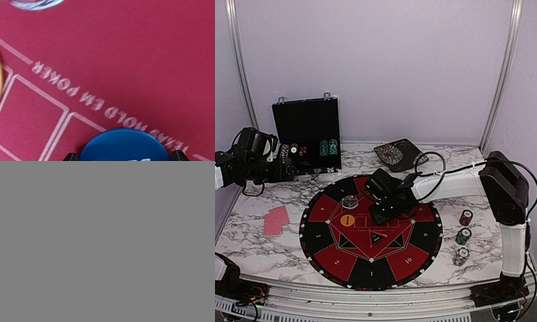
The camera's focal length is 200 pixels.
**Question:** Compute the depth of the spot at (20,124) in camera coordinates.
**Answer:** Around 0.101 m

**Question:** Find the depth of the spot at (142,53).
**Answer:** Around 0.095 m

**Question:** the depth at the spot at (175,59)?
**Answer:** Around 0.094 m

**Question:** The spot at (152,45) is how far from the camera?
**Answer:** Around 0.095 m

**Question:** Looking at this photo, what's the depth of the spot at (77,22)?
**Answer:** Around 0.096 m

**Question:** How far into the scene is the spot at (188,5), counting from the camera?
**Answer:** Around 0.092 m

